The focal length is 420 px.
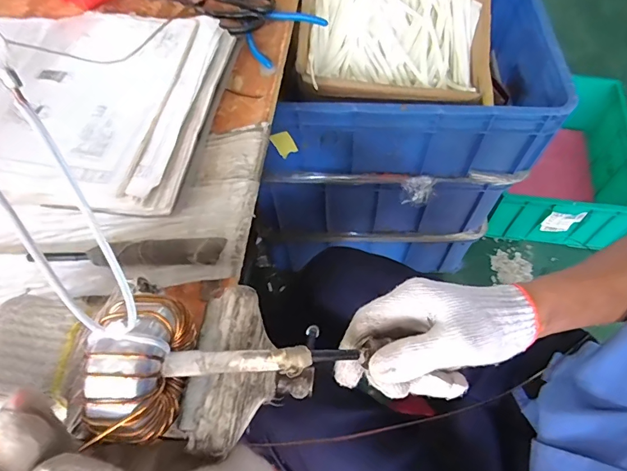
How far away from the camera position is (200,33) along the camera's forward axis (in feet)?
1.898

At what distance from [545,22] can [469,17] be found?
6.49 inches

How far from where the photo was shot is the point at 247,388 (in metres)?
0.275

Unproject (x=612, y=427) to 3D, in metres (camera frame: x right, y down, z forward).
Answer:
(0.256, 0.165, 0.334)

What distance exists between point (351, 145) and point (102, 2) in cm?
43.2

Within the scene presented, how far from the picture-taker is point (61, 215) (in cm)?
48.0

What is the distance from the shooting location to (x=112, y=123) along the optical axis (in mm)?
505

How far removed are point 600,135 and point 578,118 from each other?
0.089 metres

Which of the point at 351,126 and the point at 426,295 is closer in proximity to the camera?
the point at 426,295

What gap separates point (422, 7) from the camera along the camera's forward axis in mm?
752

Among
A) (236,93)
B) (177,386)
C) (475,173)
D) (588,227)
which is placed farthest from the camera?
(588,227)

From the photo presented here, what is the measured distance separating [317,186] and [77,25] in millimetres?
460

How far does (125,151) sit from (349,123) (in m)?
0.353

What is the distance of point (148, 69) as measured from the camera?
55.3 centimetres

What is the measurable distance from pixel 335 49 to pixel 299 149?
191 mm

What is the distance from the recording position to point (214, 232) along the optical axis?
0.460 metres

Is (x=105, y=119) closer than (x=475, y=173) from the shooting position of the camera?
Yes

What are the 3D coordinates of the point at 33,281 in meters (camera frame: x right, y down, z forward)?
(-0.278, 0.046, 0.443)

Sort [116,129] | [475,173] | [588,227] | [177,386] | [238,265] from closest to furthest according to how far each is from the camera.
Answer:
[177,386] < [238,265] < [116,129] < [475,173] < [588,227]

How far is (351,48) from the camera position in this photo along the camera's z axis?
74.3 centimetres

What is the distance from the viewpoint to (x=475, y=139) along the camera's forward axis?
0.702 m

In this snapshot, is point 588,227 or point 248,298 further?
point 588,227

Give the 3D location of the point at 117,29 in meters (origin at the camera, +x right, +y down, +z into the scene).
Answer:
(-0.268, -0.283, 0.600)
